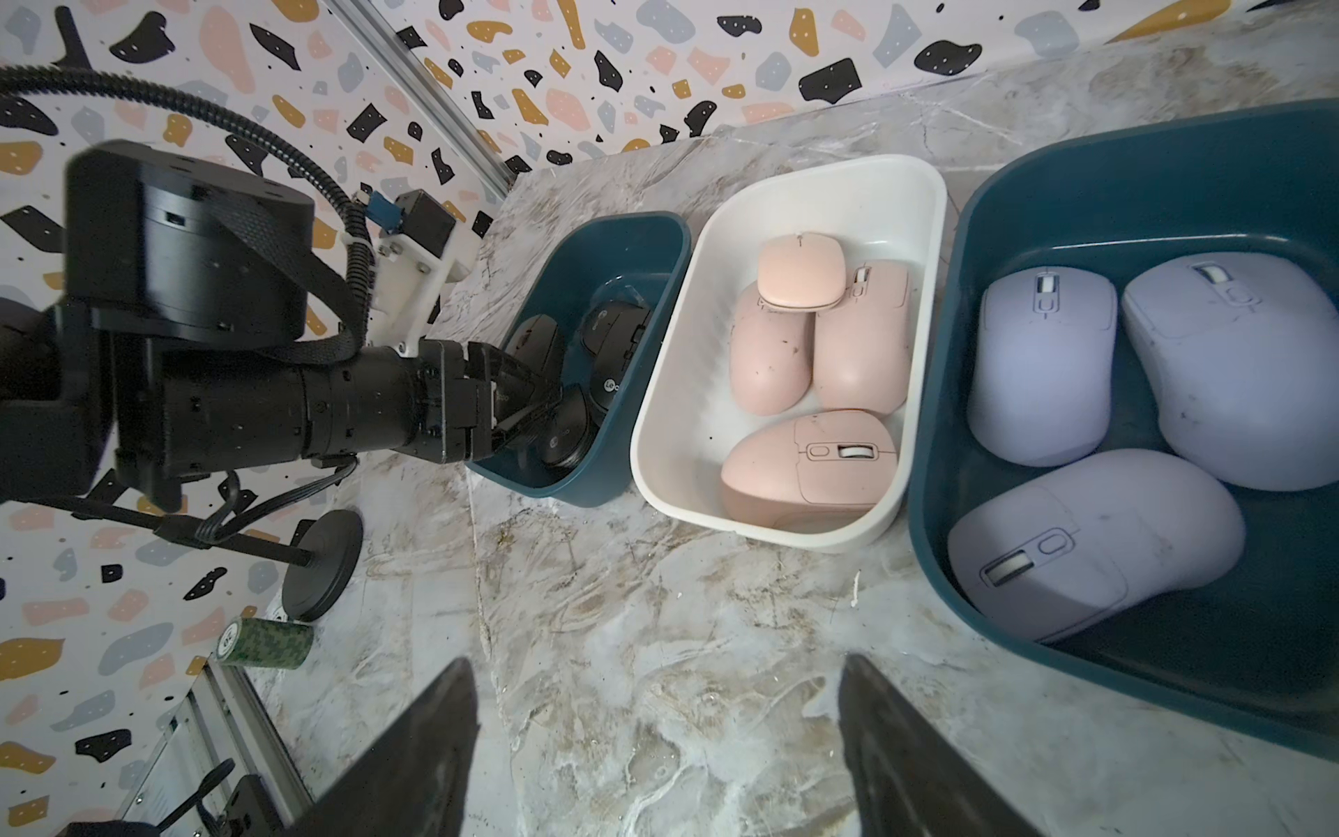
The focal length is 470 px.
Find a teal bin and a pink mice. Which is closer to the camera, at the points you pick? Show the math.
Teal bin: at (1118, 201), depth ≈ 25.1 cm
Pink mice: at (862, 341), depth ≈ 28.7 cm
Comparison: 25.1 < 28.7
Closer: teal bin
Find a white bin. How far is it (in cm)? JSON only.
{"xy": [872, 201], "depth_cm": 32.3}
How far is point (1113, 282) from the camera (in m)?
0.260
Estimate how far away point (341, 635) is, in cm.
47.0
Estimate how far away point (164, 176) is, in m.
0.166
